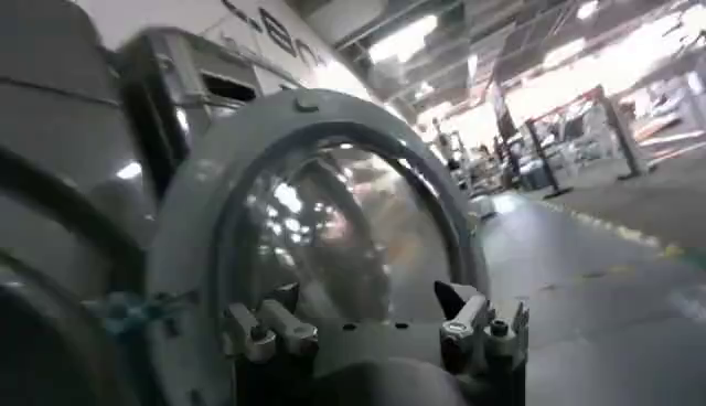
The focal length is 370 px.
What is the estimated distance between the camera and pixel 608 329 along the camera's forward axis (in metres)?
1.145

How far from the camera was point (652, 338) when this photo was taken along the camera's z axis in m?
1.014

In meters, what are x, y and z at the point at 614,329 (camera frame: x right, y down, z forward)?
(0.818, 0.381, 1.131)

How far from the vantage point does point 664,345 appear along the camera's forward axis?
0.963 metres

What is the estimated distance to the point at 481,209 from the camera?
17.836 ft

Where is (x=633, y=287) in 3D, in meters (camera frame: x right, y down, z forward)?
(1.044, 0.297, 1.348)

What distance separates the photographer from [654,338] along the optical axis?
39.77 inches

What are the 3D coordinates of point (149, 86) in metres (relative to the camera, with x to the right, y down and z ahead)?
(-0.317, -0.188, 0.561)

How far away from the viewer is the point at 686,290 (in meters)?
1.187

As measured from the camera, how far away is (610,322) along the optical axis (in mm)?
1179

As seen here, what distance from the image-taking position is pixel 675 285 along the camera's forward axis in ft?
4.079

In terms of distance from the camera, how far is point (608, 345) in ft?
3.480
